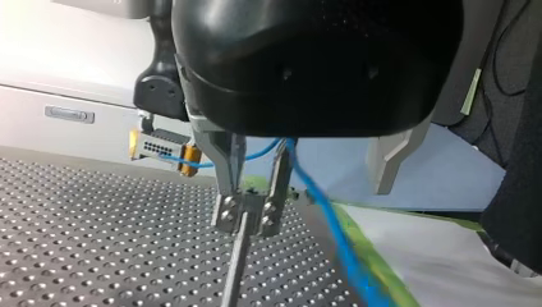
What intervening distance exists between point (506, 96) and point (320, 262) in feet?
2.686

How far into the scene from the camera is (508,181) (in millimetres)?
707

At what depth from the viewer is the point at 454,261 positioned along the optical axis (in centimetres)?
53.9

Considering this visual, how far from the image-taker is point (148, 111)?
0.330 m

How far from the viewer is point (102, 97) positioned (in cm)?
101.7

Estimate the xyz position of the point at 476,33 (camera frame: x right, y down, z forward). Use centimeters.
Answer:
(54.7, -35.9, 106.2)

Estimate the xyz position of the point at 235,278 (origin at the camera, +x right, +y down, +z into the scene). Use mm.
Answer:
(-19, 55, 191)

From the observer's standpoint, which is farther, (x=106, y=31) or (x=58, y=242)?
(x=106, y=31)

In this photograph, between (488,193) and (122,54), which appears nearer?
(488,193)

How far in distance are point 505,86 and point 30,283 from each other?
3.518 feet

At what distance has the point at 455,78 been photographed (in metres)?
1.107

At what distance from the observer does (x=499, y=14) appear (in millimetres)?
1030

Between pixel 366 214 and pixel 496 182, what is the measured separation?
41.7cm

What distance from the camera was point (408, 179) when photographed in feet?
2.731

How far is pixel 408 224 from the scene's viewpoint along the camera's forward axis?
63.8 centimetres

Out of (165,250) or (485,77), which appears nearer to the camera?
(165,250)

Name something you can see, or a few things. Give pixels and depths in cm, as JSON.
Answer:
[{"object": "post", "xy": [235, 265], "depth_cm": 18.9}]

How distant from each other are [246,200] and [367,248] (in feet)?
1.110
